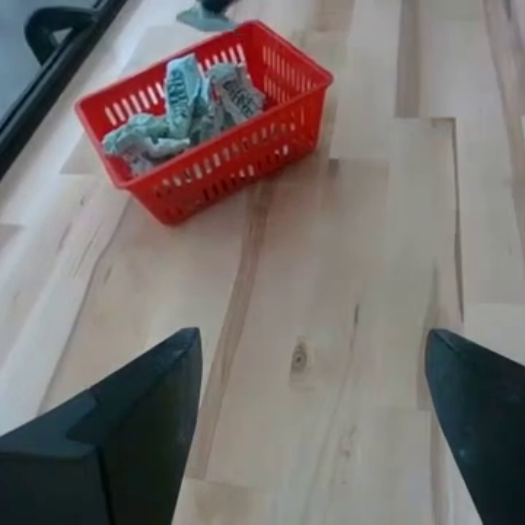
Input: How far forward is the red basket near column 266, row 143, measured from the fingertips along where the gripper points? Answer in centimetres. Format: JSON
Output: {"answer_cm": 22.1}
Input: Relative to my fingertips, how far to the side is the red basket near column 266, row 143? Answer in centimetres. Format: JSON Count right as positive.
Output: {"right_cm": -1.5}
